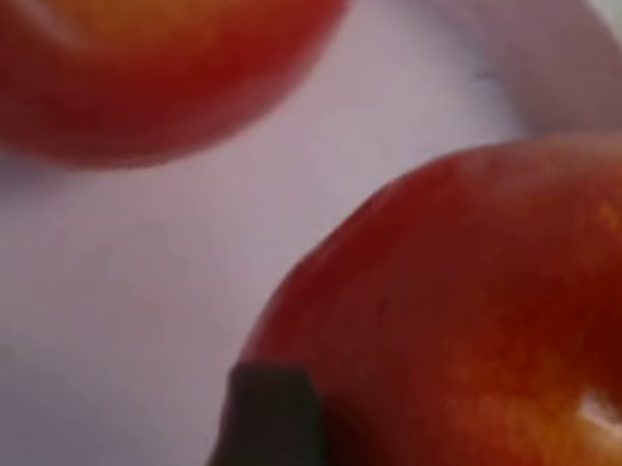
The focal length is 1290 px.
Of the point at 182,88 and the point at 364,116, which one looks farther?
the point at 364,116

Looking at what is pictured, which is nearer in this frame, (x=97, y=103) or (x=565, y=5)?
(x=97, y=103)

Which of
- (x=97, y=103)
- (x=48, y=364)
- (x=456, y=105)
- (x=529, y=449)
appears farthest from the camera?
(x=456, y=105)

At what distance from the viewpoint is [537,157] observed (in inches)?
4.55

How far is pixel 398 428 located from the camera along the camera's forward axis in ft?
0.332

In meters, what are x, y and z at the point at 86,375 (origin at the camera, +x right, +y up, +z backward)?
(-0.037, -0.024, -0.215)

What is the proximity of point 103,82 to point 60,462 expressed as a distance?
2.86 inches

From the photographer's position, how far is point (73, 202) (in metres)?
0.222

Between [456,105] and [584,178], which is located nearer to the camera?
[584,178]

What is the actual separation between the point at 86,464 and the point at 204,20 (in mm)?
82

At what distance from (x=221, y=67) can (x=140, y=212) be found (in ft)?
0.189

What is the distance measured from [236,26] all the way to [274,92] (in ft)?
0.060

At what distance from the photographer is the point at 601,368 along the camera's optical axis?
10.3 cm

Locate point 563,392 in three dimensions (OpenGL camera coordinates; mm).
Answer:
(19, -12, -102)

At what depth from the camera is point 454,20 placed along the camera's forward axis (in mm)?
244

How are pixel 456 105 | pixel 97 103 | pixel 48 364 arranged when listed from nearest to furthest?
1. pixel 97 103
2. pixel 48 364
3. pixel 456 105

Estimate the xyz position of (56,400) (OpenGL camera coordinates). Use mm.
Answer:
(-42, -28, -212)

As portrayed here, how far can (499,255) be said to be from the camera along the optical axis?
0.346 feet

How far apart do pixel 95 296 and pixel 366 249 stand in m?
0.112

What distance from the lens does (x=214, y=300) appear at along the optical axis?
22.3 centimetres

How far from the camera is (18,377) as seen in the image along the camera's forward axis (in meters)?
0.212

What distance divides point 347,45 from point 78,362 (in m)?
0.077

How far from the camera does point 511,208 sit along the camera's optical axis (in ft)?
0.356
